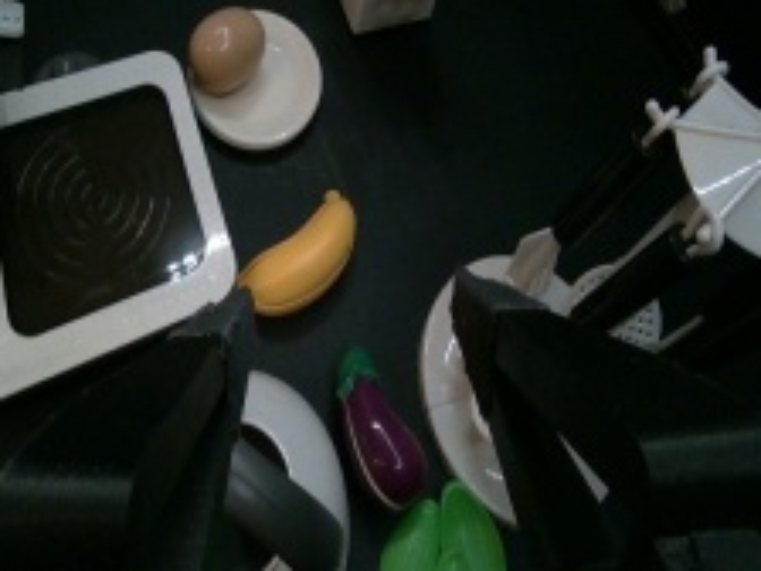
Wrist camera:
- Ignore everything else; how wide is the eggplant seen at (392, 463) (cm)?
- I'd put it at 3 cm.
